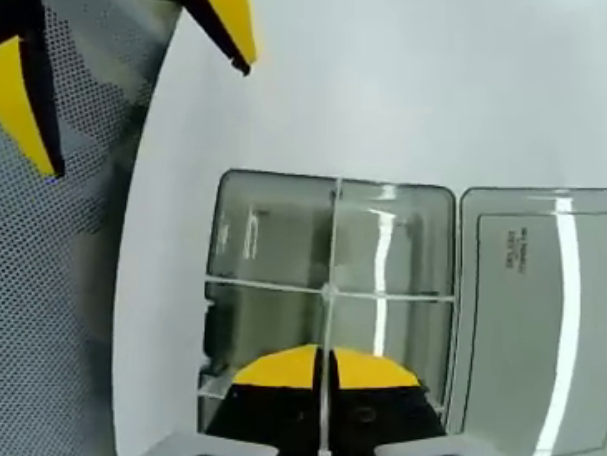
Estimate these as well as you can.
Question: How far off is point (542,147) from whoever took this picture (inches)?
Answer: It's about 8.3 in away.

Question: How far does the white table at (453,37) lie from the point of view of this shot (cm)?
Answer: It's 22.9 cm away.

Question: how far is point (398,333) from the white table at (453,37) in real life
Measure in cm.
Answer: Around 22.3 cm, point to point.

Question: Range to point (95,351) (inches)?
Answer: Roughly 8.6 in.

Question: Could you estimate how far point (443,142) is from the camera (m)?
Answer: Approximately 0.215 m.

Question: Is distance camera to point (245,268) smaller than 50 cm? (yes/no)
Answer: Yes.

